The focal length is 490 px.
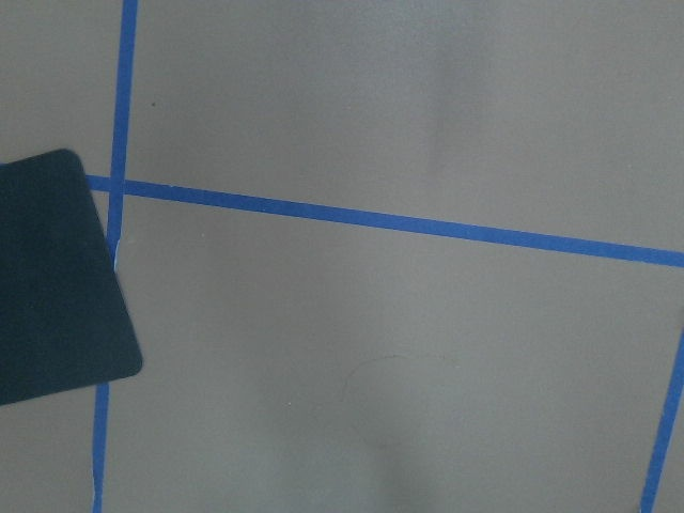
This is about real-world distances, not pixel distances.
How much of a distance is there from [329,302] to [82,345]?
179 mm

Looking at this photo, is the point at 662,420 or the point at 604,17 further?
the point at 662,420

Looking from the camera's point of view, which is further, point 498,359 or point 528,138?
point 498,359

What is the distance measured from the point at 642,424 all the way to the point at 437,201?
8.48 inches

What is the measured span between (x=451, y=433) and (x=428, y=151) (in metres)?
0.199

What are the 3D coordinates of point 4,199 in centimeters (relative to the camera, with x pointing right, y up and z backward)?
(-23.2, 3.8, -33.7)

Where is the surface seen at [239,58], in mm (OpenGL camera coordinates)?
(-66, 127, -318)

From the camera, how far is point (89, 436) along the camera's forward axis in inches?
14.29

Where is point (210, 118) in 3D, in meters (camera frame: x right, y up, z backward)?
(-0.087, 0.090, -0.325)

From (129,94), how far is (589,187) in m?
0.308

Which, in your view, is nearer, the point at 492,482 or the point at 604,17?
the point at 604,17

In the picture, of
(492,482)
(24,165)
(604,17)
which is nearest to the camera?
(604,17)

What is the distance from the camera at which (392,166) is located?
12.81 inches

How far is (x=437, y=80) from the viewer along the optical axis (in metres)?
0.316

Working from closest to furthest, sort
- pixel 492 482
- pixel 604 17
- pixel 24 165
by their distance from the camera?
pixel 604 17
pixel 24 165
pixel 492 482

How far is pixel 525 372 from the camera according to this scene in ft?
1.126

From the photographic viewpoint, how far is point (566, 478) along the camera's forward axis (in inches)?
13.93

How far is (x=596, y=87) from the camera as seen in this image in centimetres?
31.3

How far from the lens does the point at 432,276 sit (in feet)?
1.101

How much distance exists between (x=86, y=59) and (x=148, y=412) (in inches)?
9.71

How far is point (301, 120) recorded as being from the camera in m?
0.323

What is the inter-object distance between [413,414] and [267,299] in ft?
0.431

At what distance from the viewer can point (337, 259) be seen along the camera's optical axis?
1.103 feet
